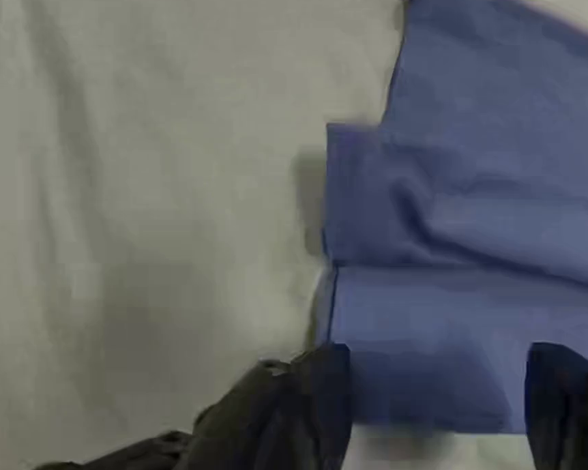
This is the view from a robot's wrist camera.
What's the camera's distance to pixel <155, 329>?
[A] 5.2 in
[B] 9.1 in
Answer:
A
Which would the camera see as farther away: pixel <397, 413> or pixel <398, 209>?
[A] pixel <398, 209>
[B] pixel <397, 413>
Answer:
A
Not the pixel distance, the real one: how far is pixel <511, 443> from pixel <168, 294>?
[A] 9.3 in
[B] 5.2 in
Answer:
B
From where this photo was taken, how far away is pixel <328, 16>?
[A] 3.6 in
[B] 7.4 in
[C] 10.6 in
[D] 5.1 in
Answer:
B
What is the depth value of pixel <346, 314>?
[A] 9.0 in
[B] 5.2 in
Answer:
B
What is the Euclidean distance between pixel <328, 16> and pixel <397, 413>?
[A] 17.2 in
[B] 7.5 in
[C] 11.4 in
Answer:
B
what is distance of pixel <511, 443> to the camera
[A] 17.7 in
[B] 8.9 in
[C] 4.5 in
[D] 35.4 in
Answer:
C
